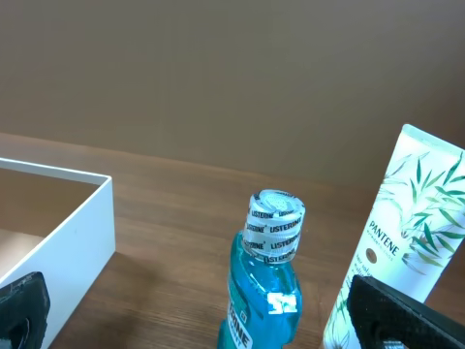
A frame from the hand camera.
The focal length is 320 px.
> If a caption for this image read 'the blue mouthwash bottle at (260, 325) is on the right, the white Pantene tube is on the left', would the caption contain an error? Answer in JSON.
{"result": "yes"}
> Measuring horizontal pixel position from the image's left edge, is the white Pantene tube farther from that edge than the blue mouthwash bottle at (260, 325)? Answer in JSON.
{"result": "yes"}
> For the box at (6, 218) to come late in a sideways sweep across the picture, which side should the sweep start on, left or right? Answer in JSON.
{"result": "right"}
